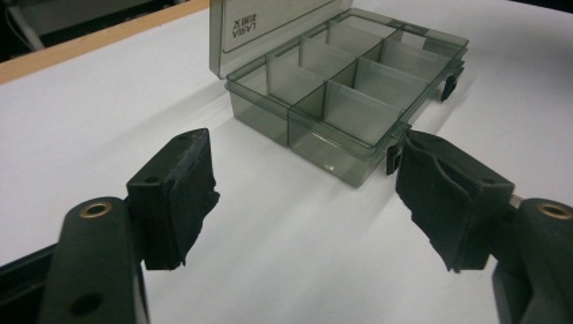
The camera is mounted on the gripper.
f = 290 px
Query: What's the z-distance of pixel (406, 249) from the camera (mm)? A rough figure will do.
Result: 177 mm
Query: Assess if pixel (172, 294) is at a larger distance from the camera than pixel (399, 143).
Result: nope
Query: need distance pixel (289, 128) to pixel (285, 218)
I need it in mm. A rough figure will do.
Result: 65 mm
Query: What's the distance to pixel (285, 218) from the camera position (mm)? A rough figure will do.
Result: 193 mm
